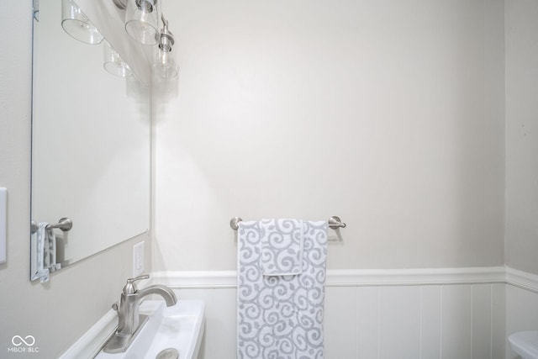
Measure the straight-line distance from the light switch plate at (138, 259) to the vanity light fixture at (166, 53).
64.7 cm
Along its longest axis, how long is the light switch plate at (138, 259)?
11.1 cm
